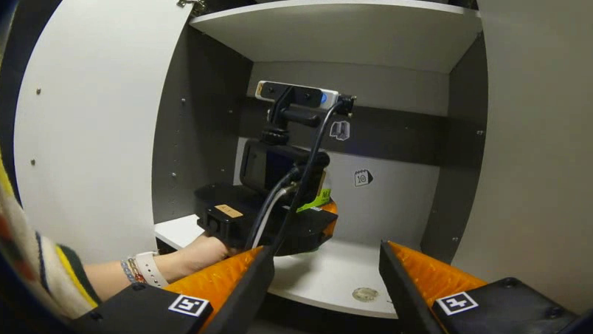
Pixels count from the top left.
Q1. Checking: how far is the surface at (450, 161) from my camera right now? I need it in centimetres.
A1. about 34.8 cm

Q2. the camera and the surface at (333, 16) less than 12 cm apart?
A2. nope

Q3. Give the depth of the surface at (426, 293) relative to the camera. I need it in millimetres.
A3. about 80 mm

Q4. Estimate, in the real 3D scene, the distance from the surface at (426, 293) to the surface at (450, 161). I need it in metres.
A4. about 0.349 m

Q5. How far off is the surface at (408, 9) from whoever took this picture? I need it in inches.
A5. about 8.4 in

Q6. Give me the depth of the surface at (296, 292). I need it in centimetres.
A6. about 28.1 cm

